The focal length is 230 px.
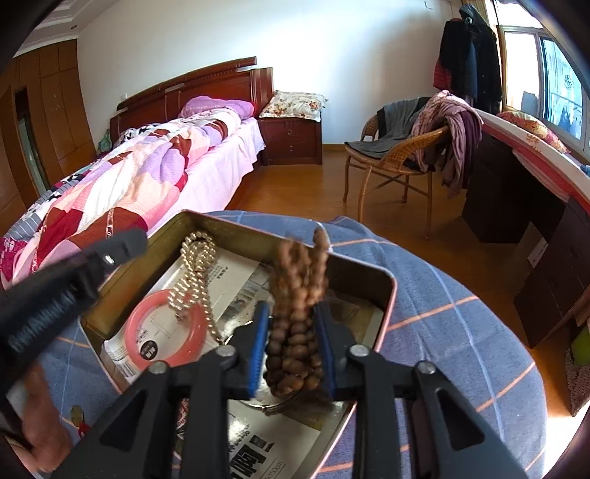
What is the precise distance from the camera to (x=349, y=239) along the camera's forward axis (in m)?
0.212

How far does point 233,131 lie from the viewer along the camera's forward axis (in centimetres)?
132.0

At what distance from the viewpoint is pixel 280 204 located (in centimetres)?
144.9

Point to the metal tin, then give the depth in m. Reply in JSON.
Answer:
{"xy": [384, 291], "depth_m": 0.135}

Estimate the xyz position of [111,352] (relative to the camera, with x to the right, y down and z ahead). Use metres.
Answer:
(-0.150, 0.086, 0.134)

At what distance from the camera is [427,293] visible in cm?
15.7

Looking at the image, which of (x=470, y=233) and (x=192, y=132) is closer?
(x=192, y=132)

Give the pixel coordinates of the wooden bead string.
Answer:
[299,306]

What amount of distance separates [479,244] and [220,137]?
5.409ft

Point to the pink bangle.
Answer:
[166, 332]

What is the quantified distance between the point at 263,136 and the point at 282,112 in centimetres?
27.0

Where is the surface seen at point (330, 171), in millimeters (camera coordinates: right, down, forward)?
(344, -654, 1752)

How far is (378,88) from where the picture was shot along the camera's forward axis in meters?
1.596

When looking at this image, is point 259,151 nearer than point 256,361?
No

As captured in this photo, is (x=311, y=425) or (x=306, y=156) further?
(x=306, y=156)

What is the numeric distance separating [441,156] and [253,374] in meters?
1.041

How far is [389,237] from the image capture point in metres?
1.113

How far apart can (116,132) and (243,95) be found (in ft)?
5.441

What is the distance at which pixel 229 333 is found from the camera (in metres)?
0.154

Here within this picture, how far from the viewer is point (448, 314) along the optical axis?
0.139m
